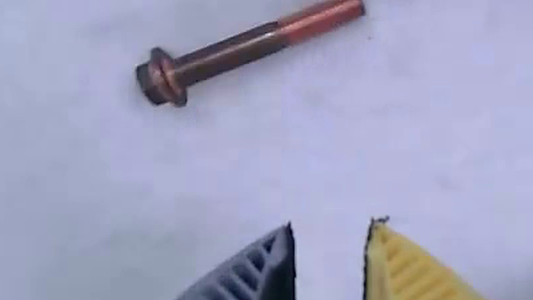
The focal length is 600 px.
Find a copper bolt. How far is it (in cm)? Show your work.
Position in the image: (245, 47)
Endpoints: (138, 86), (345, 24)
Size in the image = √((345 − 138)² + (86 − 24)²) = 216 px
True size ≈ 7.3 cm
Distance from the camera = focal length × true size / size in the image = 600 × 7.3 / 216 = 20.3 cm
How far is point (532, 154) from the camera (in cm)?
21.5
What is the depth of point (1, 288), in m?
0.244
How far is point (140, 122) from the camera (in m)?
0.212
